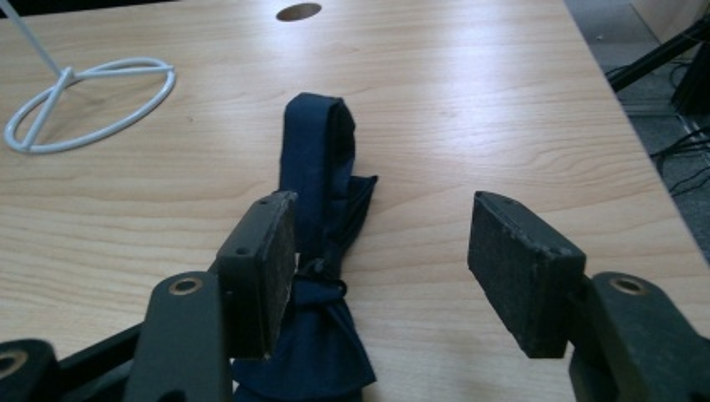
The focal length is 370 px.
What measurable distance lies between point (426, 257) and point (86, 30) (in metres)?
0.53

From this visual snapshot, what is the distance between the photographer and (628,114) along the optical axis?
1153 mm

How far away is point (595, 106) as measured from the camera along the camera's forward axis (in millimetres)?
209

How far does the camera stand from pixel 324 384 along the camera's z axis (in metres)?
0.10

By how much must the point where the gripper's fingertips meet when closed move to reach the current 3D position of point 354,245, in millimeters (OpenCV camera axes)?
(-9, 14, 56)

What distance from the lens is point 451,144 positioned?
20.5cm

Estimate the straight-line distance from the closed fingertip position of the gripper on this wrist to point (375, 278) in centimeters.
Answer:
5.1

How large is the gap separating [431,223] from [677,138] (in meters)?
1.29

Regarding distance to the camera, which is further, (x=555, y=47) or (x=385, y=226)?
(x=555, y=47)

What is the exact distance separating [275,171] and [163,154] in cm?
8.7

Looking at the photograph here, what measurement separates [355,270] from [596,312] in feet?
0.35

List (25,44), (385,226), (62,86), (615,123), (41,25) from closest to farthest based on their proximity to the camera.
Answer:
1. (385,226)
2. (615,123)
3. (62,86)
4. (25,44)
5. (41,25)

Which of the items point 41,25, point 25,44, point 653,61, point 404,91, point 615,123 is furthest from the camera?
point 653,61

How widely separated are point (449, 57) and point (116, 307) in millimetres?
260

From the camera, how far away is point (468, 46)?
0.915 feet

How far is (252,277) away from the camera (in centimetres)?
7.0

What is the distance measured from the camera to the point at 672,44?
101.7 cm

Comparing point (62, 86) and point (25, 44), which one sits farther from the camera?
point (25, 44)

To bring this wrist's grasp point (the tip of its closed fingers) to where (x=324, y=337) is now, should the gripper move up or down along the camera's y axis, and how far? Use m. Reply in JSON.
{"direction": "down", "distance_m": 0.035}

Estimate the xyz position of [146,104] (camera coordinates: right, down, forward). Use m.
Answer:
(-0.161, -0.074, 0.281)

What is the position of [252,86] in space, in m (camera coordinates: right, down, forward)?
(-0.080, -0.090, 0.285)

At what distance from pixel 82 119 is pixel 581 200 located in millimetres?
352

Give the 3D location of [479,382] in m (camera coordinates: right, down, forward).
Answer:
(0.043, 0.062, 0.123)

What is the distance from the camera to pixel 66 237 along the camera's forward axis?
20.1cm

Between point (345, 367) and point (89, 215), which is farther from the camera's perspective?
point (89, 215)

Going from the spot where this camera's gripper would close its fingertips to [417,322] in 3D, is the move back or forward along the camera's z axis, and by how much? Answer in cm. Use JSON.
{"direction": "forward", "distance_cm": 2.8}

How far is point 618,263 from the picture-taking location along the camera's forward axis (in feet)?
0.47
